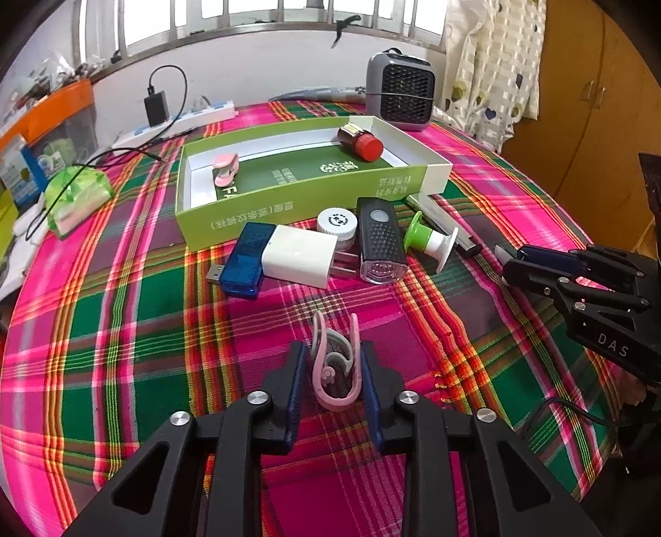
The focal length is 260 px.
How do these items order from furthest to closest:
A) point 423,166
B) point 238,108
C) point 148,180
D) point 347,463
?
point 238,108 > point 148,180 > point 423,166 > point 347,463

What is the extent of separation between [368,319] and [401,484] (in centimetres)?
9.1

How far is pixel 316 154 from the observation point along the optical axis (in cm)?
27.1

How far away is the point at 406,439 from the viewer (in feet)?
0.201

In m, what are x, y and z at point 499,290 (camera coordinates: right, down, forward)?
(0.124, 0.014, 0.160)

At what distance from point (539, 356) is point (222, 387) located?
19.6cm

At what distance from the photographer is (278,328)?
13.4 cm

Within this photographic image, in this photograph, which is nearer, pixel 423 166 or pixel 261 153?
pixel 423 166

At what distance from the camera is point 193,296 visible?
144 millimetres

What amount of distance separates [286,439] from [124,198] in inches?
12.11

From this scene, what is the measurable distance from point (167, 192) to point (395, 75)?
342 millimetres

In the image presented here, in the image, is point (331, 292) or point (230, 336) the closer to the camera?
point (230, 336)

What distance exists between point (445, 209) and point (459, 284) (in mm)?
89

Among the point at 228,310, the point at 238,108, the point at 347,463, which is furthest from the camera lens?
the point at 238,108

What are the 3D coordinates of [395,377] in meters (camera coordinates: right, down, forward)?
(0.024, 0.041, 0.088)

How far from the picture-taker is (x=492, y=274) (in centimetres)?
17.0

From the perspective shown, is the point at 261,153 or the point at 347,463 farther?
the point at 261,153

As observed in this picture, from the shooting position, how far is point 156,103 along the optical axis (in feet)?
1.048

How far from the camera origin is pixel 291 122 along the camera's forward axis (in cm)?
26.1

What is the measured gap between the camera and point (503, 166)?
332mm

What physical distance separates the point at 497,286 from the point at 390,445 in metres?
0.152

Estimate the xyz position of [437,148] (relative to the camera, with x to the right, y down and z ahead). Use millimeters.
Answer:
(157, -180, 329)

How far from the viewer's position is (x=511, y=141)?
2.588 ft
